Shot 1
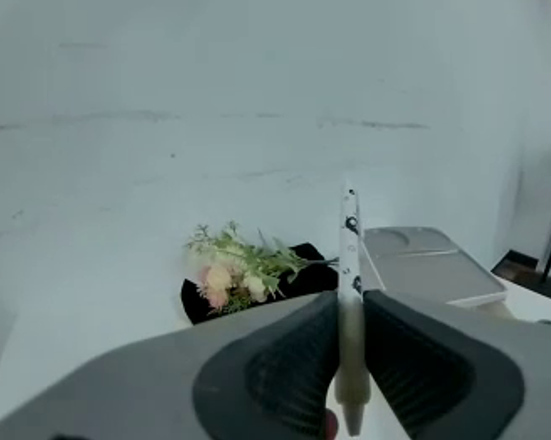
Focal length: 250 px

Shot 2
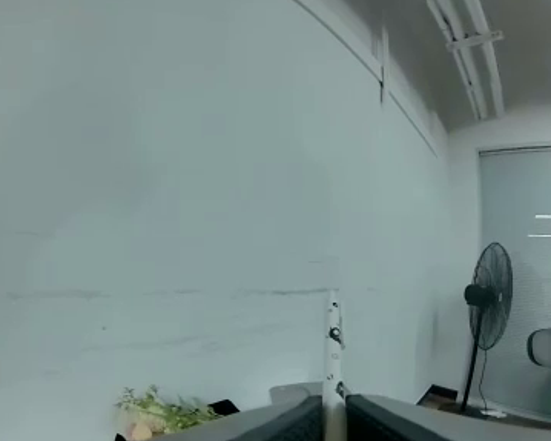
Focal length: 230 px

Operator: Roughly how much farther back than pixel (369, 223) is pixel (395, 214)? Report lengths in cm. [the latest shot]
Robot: ~16.5 cm
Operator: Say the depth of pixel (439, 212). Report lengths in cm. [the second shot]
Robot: ~161.7 cm
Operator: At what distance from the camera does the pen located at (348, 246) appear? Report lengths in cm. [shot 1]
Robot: ~12.7 cm
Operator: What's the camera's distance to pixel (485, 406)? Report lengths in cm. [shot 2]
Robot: ~105.9 cm
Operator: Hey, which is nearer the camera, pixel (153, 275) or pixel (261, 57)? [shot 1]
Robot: pixel (261, 57)
